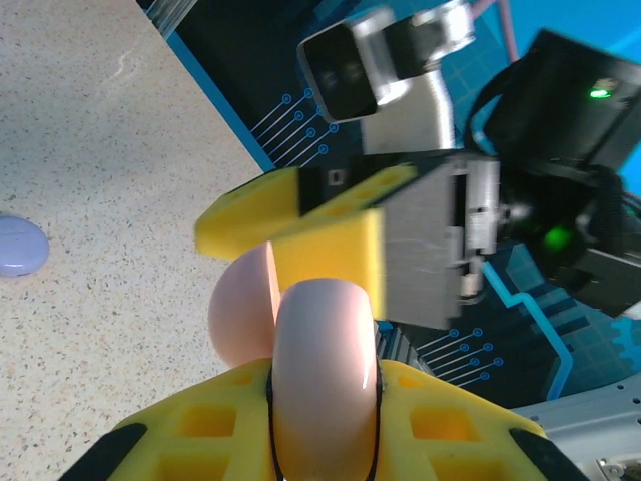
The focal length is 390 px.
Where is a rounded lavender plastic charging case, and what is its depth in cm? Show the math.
Position in the image: (23, 241)
Endpoints: (24, 219), (24, 274)
Apparent span = 274 - 219 = 55 px
True span ~ 4.4 cm
Distance = focal length * true span / apparent span = 390 * 4.4 / 55 = 31.2 cm
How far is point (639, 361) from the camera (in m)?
0.657
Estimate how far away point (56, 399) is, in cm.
27.8
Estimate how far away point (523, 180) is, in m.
0.224
